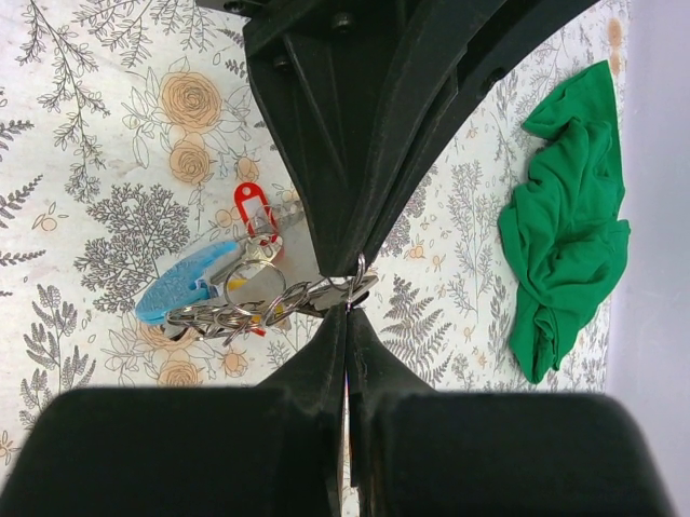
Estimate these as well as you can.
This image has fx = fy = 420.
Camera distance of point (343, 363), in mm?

That's 96mm.

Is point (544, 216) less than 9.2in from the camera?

no

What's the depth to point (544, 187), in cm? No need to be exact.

Around 43cm.

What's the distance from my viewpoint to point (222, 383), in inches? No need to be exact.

About 12in.

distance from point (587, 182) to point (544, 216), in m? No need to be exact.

I get 0.08m.

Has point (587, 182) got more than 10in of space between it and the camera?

yes

